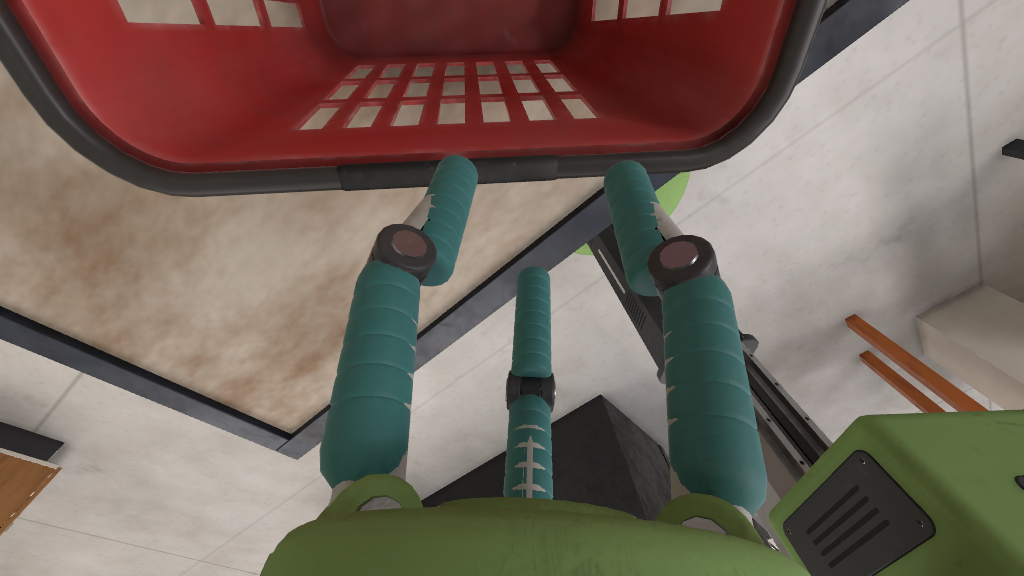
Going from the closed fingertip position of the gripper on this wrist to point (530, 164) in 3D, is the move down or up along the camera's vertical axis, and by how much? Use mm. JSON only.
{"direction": "up", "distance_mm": 36}

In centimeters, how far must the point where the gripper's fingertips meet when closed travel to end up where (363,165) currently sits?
8.6

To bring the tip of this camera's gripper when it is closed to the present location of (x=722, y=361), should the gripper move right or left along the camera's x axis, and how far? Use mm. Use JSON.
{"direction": "right", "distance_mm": 28}

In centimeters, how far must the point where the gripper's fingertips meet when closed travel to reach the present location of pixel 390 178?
7.5

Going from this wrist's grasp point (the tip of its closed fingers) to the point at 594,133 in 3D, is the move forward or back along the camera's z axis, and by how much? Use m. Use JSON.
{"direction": "forward", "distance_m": 0.052}

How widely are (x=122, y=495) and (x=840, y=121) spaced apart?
391.9 centimetres

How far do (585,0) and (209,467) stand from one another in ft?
9.07

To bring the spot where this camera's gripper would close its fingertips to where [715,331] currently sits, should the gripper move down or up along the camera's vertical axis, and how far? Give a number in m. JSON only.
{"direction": "down", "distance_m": 0.026}

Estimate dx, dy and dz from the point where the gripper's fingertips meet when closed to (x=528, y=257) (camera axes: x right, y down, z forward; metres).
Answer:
(0.011, -0.019, 0.325)

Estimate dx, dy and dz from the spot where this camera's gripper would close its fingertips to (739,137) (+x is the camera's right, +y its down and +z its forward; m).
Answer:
(0.093, -0.049, 0.038)

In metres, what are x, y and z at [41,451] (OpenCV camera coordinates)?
(-2.239, 0.778, 1.778)

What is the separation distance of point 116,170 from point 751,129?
0.27 metres

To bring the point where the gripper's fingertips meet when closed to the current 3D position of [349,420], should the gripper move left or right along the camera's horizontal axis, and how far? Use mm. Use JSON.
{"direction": "left", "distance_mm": 35}

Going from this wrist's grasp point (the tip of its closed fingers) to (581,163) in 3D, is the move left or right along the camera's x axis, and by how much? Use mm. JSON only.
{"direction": "right", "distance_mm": 22}

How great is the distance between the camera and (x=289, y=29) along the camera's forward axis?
10.54 inches

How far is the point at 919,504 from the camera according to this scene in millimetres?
241

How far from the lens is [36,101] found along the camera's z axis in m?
0.13

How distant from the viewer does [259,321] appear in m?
0.48

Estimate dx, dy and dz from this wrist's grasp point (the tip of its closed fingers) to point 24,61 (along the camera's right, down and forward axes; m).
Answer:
(-0.176, -0.059, 0.000)

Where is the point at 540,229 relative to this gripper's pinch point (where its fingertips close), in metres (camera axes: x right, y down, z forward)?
(0.025, -0.051, 0.317)
